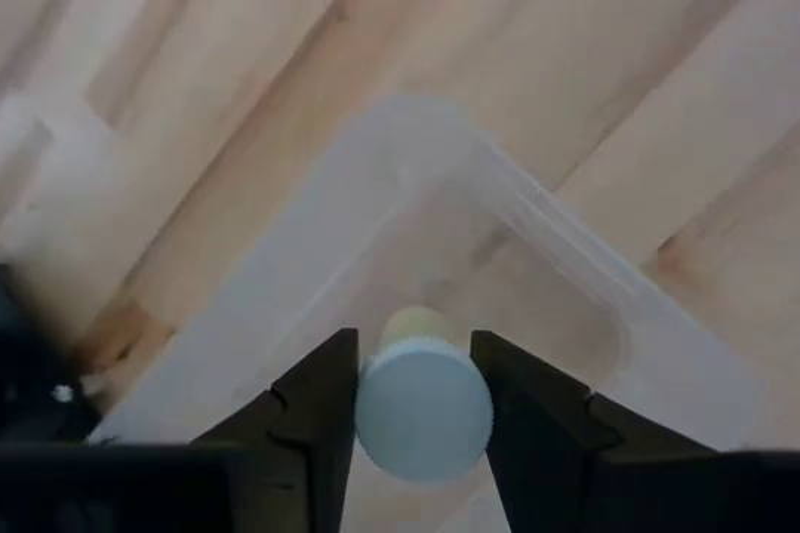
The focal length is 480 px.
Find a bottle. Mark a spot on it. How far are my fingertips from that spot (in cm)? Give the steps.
Where the fingertips would meet: pixel (421, 355), depth: about 11.0 cm
Bottle: pixel (421, 407), depth: about 8.8 cm
Ahead = object depth - fingertip depth = 8.8 - 11.0 = -2.2 cm
Right of the fingertips: about -0.2 cm
Down from the fingertips: about 0.6 cm
Distance = sqrt(ahead^2 + right^2 + down^2) = sqrt((-2.2)^2 + (-0.2)^2 + 0.6^2) = 2.3 cm
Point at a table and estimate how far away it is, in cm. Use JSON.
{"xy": [729, 176], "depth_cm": 19.3}
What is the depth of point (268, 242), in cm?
24.9
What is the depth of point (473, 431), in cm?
8.8
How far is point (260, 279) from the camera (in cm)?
25.2
